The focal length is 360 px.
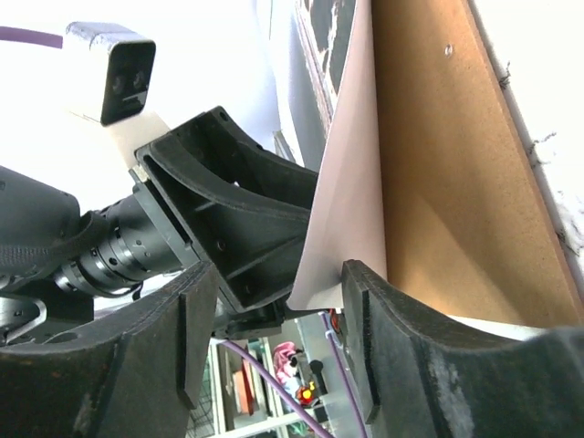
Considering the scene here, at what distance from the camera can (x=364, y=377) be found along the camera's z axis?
99 millimetres

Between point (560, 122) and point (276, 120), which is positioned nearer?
point (560, 122)

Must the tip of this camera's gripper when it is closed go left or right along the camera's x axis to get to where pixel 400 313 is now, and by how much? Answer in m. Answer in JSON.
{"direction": "right", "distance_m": 0.032}

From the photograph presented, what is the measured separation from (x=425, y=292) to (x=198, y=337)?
124 mm

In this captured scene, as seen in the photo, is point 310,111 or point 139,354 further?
point 310,111

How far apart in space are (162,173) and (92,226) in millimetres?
82

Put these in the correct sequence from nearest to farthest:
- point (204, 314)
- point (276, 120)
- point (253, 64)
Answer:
point (204, 314)
point (253, 64)
point (276, 120)

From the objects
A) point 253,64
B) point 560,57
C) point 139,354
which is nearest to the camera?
point 139,354

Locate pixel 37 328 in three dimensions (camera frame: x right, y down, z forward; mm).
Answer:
(-169, 71, 234)

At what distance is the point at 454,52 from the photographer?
12.6cm

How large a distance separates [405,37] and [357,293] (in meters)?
0.11

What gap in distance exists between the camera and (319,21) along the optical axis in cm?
25.7

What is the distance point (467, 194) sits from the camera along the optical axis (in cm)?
13.6

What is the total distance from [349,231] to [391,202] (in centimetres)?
5.2

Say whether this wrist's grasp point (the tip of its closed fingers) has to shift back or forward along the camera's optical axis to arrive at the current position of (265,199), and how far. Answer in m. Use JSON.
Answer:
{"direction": "forward", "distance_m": 0.036}

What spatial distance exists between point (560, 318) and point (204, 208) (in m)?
0.15

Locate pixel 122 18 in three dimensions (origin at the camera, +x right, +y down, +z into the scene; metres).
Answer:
(-0.216, -0.254, 0.445)

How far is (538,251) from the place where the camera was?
10.8cm

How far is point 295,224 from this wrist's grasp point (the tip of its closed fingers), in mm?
40

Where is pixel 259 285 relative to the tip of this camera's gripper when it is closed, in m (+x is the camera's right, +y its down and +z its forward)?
(-0.013, 0.016, 0.051)

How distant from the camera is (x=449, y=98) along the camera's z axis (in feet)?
0.44

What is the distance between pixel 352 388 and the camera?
0.44 metres

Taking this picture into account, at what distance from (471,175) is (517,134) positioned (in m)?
0.02

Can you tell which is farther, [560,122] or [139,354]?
[560,122]

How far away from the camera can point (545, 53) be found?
9.8cm

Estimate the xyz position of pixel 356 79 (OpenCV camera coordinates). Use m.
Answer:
(0.027, -0.062, 0.156)

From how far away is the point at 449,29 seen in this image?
0.13 m
